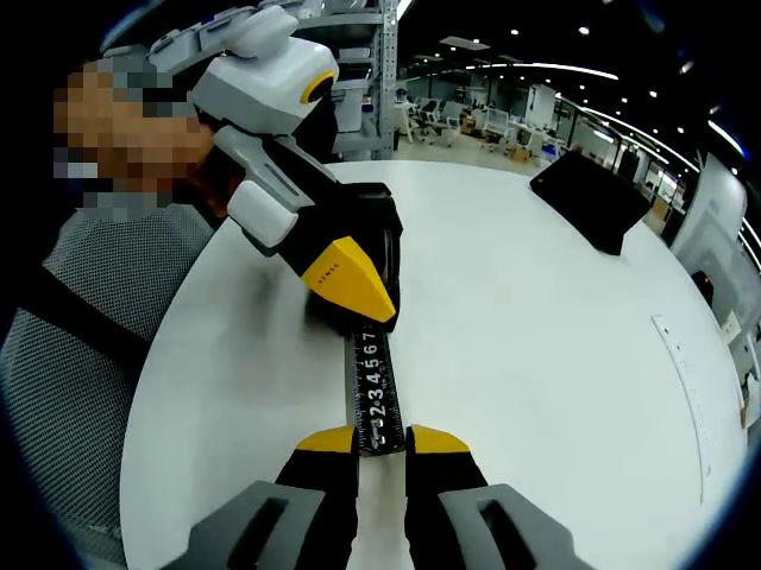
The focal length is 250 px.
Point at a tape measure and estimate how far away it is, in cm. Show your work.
Location: (369, 371)
Opposite edges: (351, 392), (394, 384)
Span in pixels = √((394 − 351)² + (392 − 384)²) = 44 px
True span ≈ 2.3 cm
Depth = focal length × true span / span in pixels = 250 × 2.3 / 44 = 13.1 cm
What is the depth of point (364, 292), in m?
0.135
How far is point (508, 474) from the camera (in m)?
0.109
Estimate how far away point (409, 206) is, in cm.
31.2
